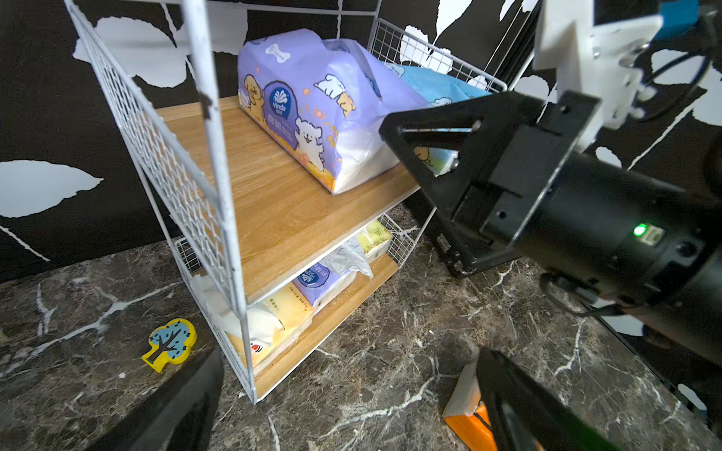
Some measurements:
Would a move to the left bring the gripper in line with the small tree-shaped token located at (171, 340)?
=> yes
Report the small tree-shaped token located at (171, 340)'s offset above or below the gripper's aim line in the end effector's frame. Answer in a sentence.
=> The up/down move of the end effector in its own frame that lines it up with the small tree-shaped token located at (171, 340) is 17.8 centimetres down.
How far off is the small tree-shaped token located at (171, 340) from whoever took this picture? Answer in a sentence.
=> Seen from the camera, the small tree-shaped token located at (171, 340) lies at a depth of 31.2 centimetres.
